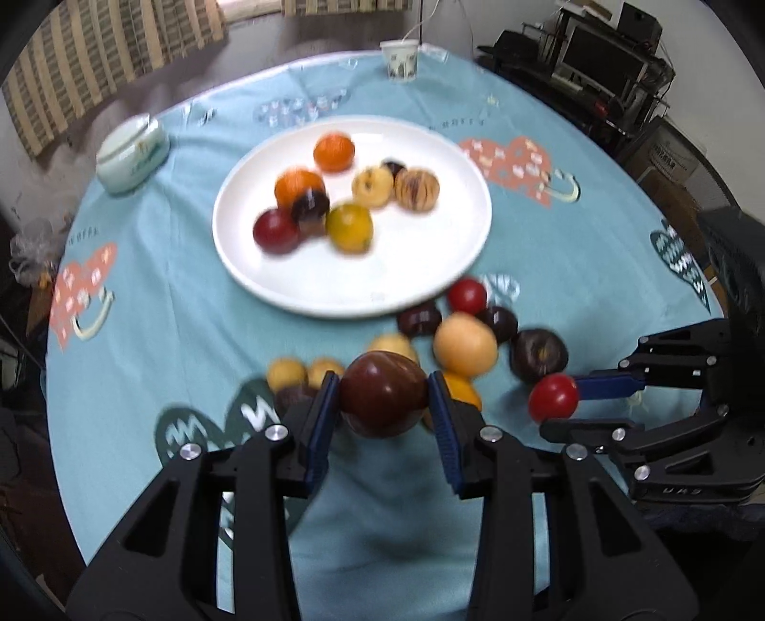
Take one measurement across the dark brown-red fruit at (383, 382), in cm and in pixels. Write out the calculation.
Actual span ≈ 3.7 cm
Endpoints: (383, 350), (383, 438)
Span in the image = 438 - 350 = 88 px
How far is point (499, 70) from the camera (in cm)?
91.8
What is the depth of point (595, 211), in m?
0.293
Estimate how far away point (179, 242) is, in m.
0.247
